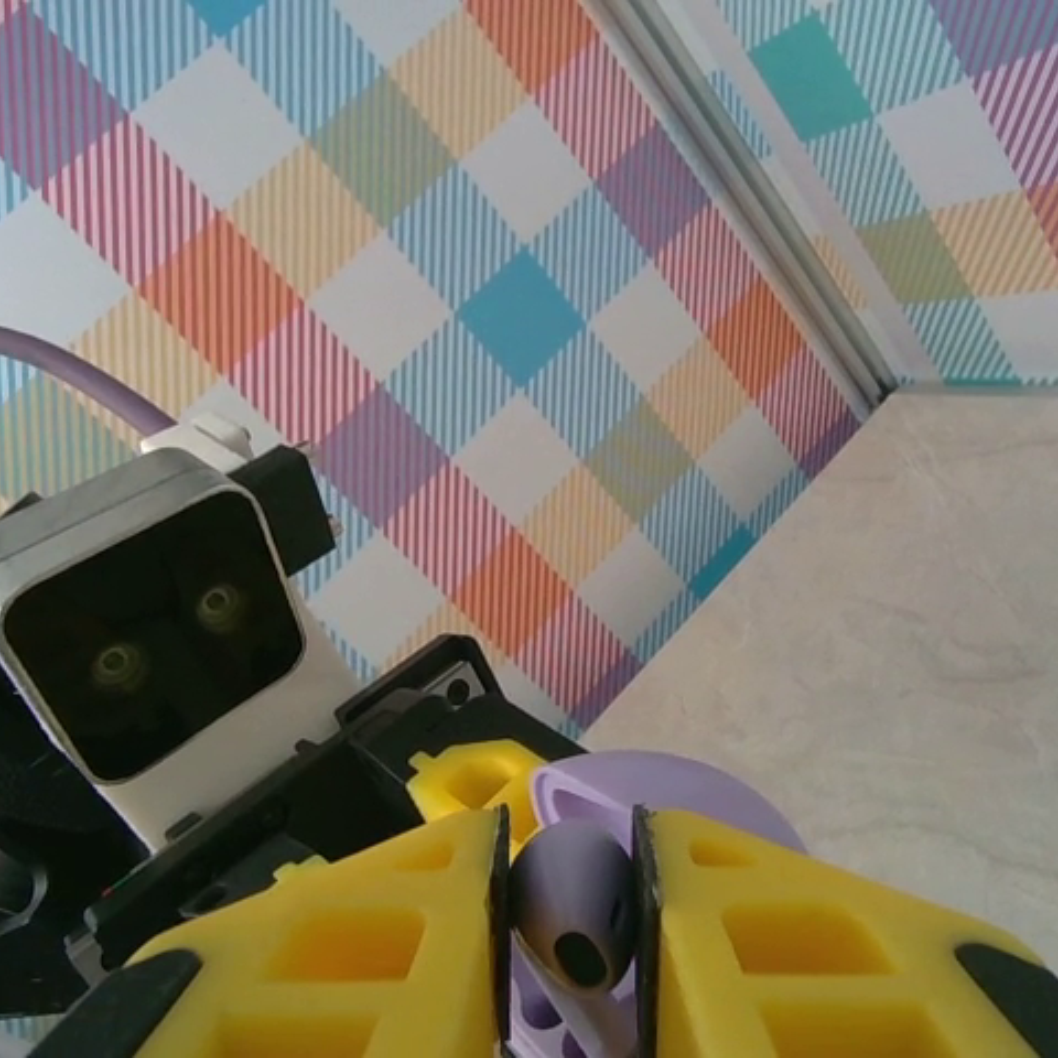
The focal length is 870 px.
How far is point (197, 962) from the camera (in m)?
0.061
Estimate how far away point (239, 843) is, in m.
0.154
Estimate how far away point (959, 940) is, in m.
0.062
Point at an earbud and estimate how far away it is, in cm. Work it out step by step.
Position in the image: (571, 876)
Opposite edges: (574, 821), (574, 988)
Apparent span = 988 - 821 = 167 px
True span ~ 1.6 cm
Distance from the camera = focal length * true span / apparent span = 870 * 1.6 / 167 = 8.3 cm
